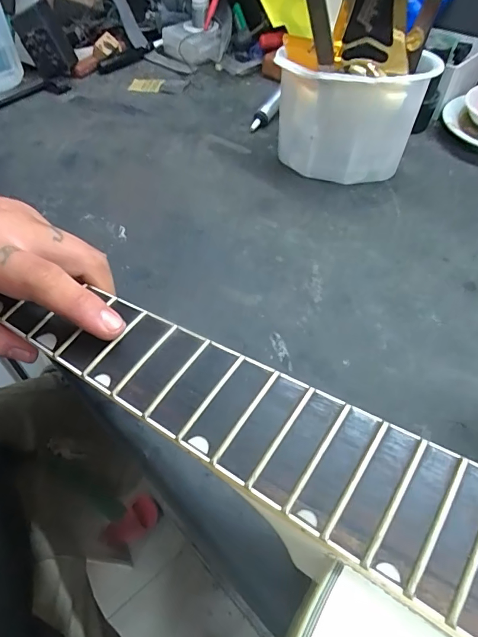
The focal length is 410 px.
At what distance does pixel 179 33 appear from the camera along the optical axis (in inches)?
25.71

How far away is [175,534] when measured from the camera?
870 millimetres

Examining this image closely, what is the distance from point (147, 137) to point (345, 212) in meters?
0.267

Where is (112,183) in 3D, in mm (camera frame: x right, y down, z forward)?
(-143, -147, 463)

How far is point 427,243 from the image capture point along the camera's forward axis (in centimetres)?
39.3

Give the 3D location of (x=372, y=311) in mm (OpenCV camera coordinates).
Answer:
(106, -3, 347)

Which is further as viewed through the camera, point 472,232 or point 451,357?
point 472,232

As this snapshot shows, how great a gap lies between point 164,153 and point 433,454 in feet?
1.472

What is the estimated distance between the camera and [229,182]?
0.459m

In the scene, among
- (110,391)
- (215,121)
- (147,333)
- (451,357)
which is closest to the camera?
(110,391)

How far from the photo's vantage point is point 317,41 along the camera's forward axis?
0.384 meters

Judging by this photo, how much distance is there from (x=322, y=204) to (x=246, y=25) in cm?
37.3

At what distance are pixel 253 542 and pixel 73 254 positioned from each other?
7.77 inches

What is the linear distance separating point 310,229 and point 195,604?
807 mm

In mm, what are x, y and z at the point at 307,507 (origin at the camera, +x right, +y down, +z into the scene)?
(24, 70, 149)

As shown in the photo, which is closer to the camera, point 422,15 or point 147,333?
point 147,333

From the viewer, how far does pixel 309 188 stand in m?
0.454

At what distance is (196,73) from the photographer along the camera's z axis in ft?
2.074

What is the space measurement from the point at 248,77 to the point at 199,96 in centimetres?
8.4

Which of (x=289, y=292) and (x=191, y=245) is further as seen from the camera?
(x=191, y=245)

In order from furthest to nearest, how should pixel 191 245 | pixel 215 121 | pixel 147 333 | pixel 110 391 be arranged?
pixel 215 121 > pixel 191 245 > pixel 147 333 > pixel 110 391

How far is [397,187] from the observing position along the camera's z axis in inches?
17.67

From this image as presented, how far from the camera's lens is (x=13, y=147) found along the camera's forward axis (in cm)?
50.2
